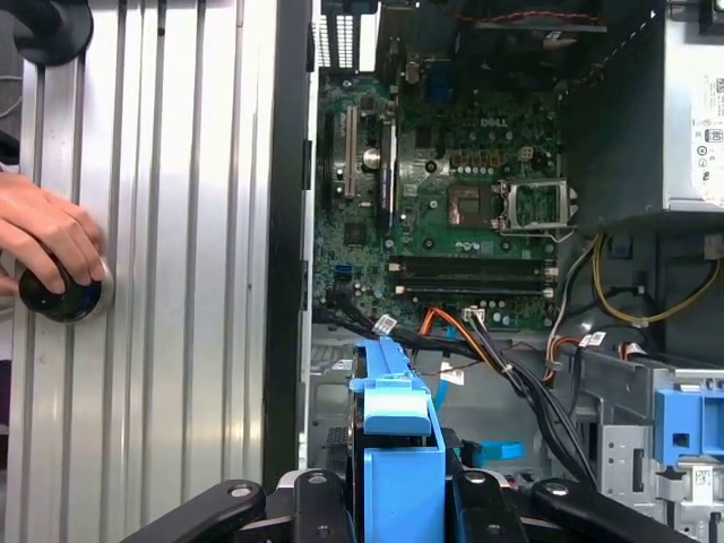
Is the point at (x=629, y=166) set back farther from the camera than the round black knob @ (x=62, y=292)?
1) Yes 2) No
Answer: 2
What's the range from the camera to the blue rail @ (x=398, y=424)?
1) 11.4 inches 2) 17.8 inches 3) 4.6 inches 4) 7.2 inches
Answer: 3
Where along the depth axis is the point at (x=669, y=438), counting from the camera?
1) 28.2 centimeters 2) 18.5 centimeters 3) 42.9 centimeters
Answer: 1
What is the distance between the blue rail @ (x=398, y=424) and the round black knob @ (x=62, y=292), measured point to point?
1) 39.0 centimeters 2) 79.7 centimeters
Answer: 1
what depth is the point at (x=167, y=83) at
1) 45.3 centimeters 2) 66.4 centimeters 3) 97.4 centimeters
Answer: 1
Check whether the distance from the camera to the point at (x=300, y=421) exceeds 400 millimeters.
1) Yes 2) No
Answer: 2
